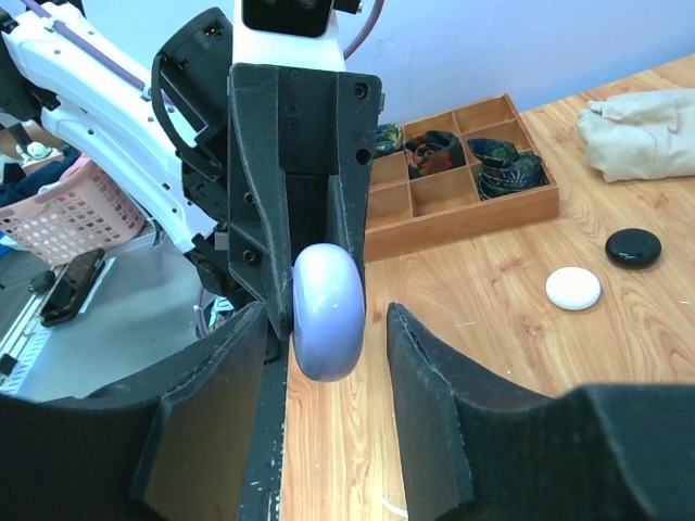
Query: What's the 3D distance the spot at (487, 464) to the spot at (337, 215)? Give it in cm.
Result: 13.9
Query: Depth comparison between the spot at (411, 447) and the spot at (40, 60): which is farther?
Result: spot at (40, 60)
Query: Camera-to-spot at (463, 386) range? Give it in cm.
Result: 7.6
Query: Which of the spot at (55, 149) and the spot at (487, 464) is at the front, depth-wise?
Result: spot at (487, 464)
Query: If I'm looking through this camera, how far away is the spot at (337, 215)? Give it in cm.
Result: 18.5
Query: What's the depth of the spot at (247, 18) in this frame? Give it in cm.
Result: 19.6
